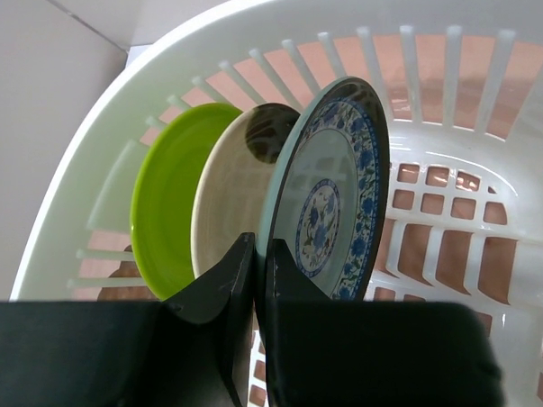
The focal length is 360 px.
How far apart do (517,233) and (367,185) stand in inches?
4.58

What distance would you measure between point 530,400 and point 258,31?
10.76 inches

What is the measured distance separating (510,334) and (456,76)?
6.78 inches

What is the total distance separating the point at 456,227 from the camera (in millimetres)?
256

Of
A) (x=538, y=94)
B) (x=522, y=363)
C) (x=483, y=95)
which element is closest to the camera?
(x=538, y=94)

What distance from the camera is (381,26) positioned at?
0.177 m

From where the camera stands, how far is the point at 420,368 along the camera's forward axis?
1.19 inches

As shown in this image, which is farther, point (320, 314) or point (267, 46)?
point (267, 46)

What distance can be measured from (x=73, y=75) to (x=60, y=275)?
0.308m

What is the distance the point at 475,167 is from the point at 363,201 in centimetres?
10.3

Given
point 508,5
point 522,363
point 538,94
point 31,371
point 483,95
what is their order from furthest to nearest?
1. point 522,363
2. point 483,95
3. point 538,94
4. point 508,5
5. point 31,371

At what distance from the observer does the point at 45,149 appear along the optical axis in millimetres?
428

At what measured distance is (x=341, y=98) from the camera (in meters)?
0.167

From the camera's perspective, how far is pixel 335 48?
0.201 metres

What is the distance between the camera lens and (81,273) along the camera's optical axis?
25.9 cm

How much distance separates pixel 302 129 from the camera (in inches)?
4.96

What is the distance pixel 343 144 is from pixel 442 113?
0.309 feet

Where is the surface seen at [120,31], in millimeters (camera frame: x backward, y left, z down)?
(-448, 192, -219)

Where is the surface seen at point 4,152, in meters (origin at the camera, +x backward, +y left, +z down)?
(-0.390, 0.294, -0.056)

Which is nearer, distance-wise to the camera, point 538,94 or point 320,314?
point 320,314

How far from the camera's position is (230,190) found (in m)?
0.206

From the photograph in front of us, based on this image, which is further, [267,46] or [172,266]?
[172,266]

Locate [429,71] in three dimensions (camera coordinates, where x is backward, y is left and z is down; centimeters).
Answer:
(-19.9, -9.0, -7.5)
